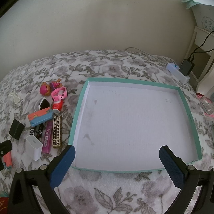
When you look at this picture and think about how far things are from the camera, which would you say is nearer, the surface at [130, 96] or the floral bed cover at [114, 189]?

the floral bed cover at [114, 189]

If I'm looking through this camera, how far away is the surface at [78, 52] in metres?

0.479 metres

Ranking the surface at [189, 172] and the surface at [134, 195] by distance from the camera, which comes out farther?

the surface at [134, 195]

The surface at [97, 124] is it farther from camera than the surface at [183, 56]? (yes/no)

no

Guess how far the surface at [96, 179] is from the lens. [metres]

0.158 metres

